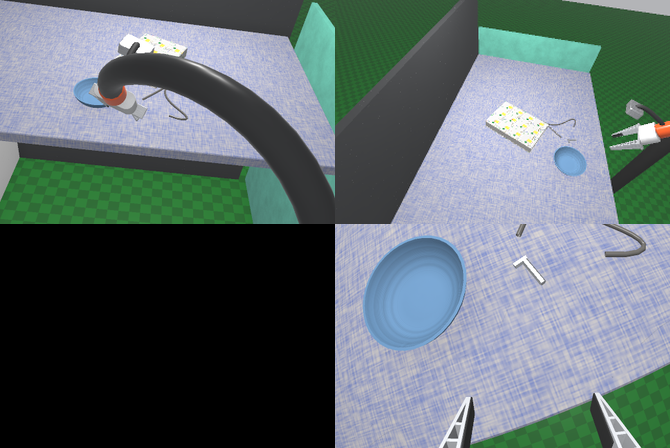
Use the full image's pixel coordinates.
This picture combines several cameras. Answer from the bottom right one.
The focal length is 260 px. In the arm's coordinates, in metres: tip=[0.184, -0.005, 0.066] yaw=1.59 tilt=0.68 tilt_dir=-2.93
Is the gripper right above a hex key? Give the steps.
Hex key: pixel (530, 268)
Spot straight below the gripper: (541, 398)
Gap right in the picture ≈ -0.005 m
Gap up in the picture ≈ 0.123 m
Picture right, in the arm's axes = (cos(yaw), sin(yaw)) = (cos(1.59), sin(1.59)) = (-0.019, 1.000)
Picture up, in the arm's axes = (-sin(yaw), cos(yaw)) = (-1.000, -0.019)
Move = gap right × picture right + gap up × picture up = -0.005 × (-0.019, 1.000) + 0.123 × (-1.000, -0.019) = (-0.123, -0.007) m
New position = tip + move = (0.184, -0.005) + (-0.123, -0.007) = (0.061, -0.012) m
Distance to move = √((-0.123)² + (-0.007)²) = 0.123 m
Lined up (within 0.02 m)? 0.123 ≥ 0.02, so no
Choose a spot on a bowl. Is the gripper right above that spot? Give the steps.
Bowl: pixel (415, 293)
Spot straight below the gripper: (541, 398)
Gap right in the picture ≈ -0.131 m
Gap up in the picture ≈ 0.113 m
Picture right, in the arm's axes = (cos(yaw), sin(yaw)) = (cos(1.59), sin(1.59)) = (-0.019, 1.000)
Picture up, in the arm's axes = (-sin(yaw), cos(yaw)) = (-1.000, -0.019)
Move = gap right × picture right + gap up × picture up = -0.131 × (-0.019, 1.000) + 0.113 × (-1.000, -0.019) = (-0.111, -0.133) m
New position = tip + move = (0.184, -0.005) + (-0.111, -0.133) = (0.073, -0.138) m
Distance to move = √((-0.111)² + (-0.133)²) = 0.173 m
Lined up (within 0.02 m)? 0.173 ≥ 0.02, so no
